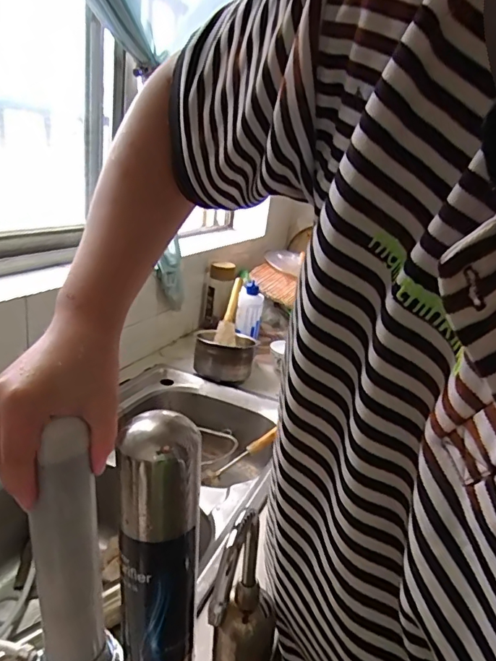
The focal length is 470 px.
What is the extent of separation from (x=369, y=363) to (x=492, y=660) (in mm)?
136

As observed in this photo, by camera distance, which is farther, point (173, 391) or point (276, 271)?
point (276, 271)

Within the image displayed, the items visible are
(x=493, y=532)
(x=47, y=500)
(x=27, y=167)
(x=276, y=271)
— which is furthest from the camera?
(x=276, y=271)

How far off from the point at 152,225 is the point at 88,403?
15.3 centimetres

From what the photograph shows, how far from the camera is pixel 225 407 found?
1050 millimetres

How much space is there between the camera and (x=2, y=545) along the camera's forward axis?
0.711 metres

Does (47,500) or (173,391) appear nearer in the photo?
(47,500)

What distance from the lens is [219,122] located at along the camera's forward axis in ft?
1.051

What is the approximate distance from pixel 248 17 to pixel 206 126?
0.068m

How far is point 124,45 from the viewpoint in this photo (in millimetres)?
1018

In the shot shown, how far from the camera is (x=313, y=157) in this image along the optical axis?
0.284 m

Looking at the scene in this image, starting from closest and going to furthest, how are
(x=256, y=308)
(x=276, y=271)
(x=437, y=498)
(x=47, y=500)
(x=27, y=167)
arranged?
(x=437, y=498) < (x=47, y=500) < (x=27, y=167) < (x=256, y=308) < (x=276, y=271)

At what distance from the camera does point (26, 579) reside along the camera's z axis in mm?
719

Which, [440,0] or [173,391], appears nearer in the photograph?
[440,0]

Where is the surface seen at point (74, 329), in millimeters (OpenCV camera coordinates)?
(-124, -1, 339)

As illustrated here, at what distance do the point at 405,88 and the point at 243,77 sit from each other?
0.130 meters

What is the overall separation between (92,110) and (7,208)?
281mm

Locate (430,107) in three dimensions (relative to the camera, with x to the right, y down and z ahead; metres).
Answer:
(0.079, -0.096, 0.206)

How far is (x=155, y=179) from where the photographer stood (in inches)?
15.54

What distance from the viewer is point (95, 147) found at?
3.528 feet

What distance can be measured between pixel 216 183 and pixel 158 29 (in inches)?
48.61

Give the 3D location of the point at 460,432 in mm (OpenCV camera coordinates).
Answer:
(90, 43, 196)

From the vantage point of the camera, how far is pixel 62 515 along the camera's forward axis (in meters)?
0.342
